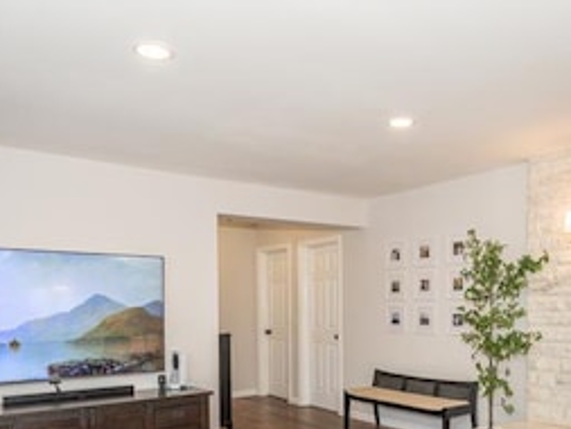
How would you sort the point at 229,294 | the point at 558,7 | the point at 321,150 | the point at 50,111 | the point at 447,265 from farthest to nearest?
the point at 229,294 → the point at 447,265 → the point at 321,150 → the point at 50,111 → the point at 558,7

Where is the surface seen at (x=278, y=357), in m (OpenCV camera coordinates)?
(-0.07, 1.99, 7.86)

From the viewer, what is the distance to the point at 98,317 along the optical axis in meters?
4.71

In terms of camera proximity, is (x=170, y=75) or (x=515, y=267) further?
(x=515, y=267)

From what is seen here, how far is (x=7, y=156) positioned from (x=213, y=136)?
1.56m

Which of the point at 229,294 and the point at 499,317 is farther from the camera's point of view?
the point at 229,294

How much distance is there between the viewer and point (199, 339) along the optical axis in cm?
516

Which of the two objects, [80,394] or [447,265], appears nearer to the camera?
[80,394]

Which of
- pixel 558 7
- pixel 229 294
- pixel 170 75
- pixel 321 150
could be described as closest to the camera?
pixel 558 7

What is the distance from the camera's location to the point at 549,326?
4471 mm

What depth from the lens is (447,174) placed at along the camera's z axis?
5353 mm

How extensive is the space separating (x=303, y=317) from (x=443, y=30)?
5.33 metres

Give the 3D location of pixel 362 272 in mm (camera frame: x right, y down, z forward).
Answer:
(889, 682, 6572)

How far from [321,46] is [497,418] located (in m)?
3.69

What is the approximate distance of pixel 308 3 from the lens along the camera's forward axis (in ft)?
7.93

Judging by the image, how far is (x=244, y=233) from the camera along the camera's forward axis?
328 inches

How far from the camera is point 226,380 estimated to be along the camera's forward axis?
5.60m

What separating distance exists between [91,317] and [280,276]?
3664 mm

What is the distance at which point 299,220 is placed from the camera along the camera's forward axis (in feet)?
19.9

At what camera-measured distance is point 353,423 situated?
6.04m

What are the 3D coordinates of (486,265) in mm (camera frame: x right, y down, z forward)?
(1723, 450, 4875)

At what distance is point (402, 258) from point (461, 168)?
1.30 metres

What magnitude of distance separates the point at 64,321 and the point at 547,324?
148 inches
